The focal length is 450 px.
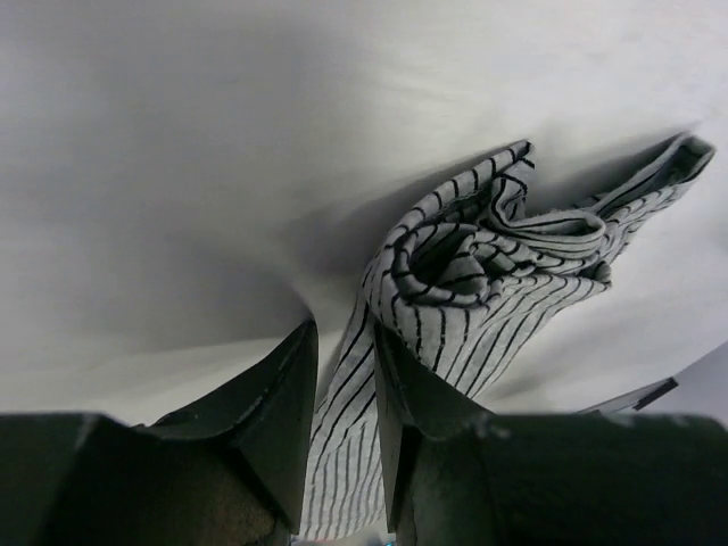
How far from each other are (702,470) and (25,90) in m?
0.094

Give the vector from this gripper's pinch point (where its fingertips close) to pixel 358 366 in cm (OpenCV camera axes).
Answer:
(0.4, 1.6, 2.0)

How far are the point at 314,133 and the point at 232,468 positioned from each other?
68 mm

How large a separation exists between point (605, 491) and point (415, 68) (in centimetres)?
8.6

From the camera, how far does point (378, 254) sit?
0.131 m

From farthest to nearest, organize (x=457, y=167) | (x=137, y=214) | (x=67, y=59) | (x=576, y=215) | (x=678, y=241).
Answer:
1. (x=678, y=241)
2. (x=576, y=215)
3. (x=457, y=167)
4. (x=137, y=214)
5. (x=67, y=59)

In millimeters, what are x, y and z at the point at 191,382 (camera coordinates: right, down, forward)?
(-58, 35, 151)

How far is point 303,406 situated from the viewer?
0.356 feet

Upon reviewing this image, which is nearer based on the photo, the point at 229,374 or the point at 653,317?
the point at 229,374

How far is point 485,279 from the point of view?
137 millimetres

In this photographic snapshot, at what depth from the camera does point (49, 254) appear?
91 mm

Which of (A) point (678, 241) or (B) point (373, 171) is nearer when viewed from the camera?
(B) point (373, 171)

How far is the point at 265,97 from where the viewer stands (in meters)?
0.084

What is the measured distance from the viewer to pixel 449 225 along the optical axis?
0.130m

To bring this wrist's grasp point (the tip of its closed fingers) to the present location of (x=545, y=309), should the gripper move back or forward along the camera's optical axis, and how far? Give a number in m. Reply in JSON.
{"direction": "forward", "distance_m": 0.038}

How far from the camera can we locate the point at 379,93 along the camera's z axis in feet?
0.308

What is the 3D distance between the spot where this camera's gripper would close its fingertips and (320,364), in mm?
36

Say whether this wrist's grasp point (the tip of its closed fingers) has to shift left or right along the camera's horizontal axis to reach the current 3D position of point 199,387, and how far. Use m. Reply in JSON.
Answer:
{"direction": "left", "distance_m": 0.052}

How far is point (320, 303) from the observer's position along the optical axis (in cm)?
14.6

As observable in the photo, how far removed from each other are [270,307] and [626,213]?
12.9cm

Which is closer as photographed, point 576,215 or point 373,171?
point 373,171

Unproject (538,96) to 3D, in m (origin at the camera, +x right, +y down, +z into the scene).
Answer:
(0.045, -0.046, 0.113)

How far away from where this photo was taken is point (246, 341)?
0.146m

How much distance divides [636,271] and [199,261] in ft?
0.774

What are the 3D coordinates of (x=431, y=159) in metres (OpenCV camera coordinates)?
(0.018, -0.031, 0.115)

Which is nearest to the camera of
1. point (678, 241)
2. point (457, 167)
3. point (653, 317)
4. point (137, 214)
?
point (137, 214)

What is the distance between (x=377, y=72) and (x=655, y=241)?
20.0cm
